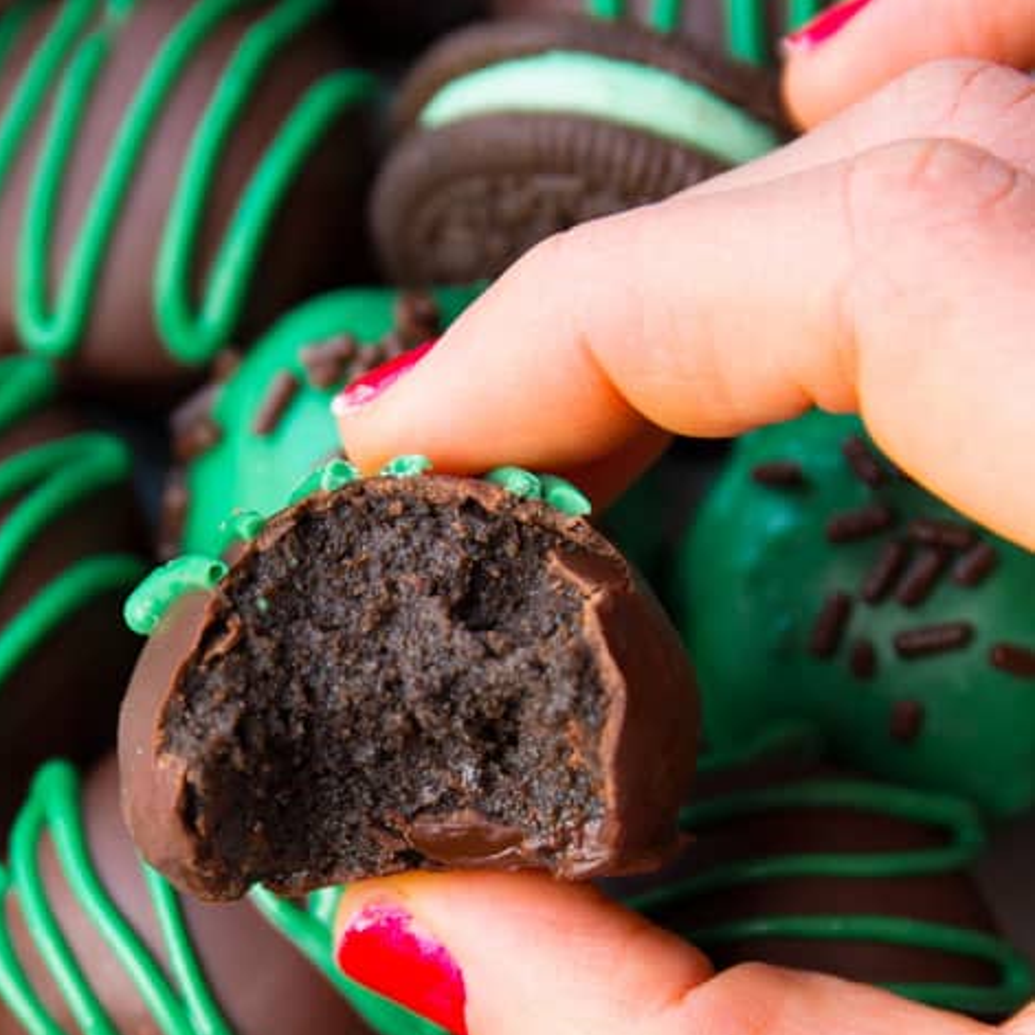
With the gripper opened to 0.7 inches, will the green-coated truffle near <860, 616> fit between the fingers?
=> no
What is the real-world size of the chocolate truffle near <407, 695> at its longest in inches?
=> 1.4
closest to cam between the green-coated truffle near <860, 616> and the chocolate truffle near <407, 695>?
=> chocolate truffle
